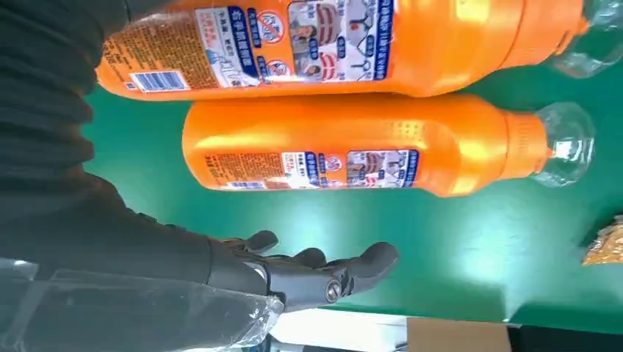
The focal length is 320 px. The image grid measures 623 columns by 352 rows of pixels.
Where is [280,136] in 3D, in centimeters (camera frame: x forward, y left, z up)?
(22.6, 2.2, 3.0)

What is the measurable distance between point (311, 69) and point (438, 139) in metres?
0.100

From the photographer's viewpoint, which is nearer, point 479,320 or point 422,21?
point 422,21

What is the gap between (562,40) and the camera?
0.523 ft

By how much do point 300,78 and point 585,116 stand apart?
0.198 meters

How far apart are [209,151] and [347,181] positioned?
10.8 cm

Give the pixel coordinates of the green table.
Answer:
(367, 220)

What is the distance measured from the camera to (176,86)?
19.3 cm

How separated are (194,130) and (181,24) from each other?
0.292 feet

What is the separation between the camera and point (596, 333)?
636mm

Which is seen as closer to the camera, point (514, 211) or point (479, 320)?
point (514, 211)

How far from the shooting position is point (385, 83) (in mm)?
184

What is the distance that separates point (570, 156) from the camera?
219mm

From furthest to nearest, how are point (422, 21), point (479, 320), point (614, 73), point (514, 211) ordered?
point (479, 320) → point (514, 211) → point (614, 73) → point (422, 21)

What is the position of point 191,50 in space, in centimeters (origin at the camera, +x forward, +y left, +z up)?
(17.2, 6.5, 6.9)

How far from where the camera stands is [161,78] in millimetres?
188

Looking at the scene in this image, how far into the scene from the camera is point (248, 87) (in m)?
0.192

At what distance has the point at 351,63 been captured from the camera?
172mm
